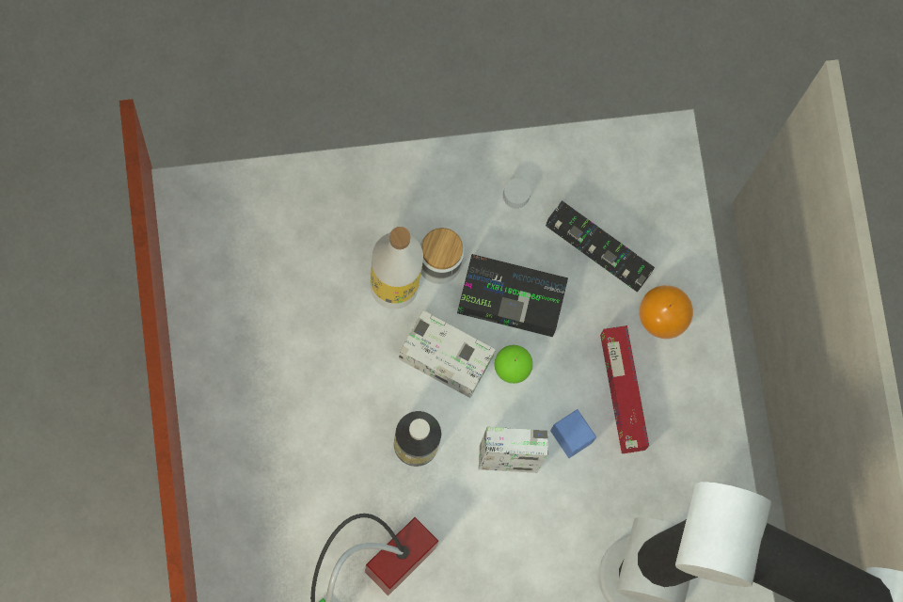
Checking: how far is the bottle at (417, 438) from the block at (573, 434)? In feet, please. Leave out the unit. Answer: 0.8
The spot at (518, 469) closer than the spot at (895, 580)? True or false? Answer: false
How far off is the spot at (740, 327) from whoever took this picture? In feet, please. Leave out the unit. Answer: 13.6
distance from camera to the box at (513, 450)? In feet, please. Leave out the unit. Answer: 10.5
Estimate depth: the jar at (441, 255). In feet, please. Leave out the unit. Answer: 11.0
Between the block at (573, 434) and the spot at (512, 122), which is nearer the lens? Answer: block at (573, 434)
